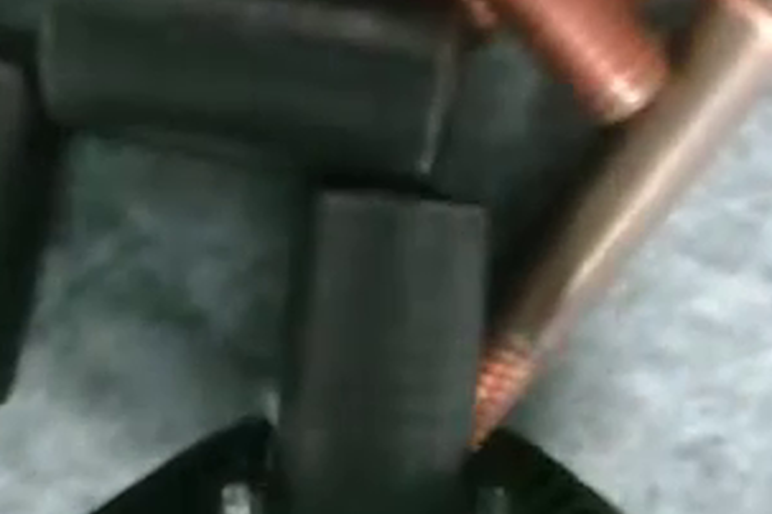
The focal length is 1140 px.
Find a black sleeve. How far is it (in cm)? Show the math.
Position in the image: (378, 354)
Endpoints: (284, 377), (473, 402)
Size in pixels = √((473 − 284)² + (402 − 377)²) = 191 px
Actual size ≈ 1.6 cm
Depth = focal length × actual size ÷ size in pixels = 1140 × 1.6 ÷ 191 = 9.5 cm
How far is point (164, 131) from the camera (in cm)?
9.7
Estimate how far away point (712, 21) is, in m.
0.099
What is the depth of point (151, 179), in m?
0.113
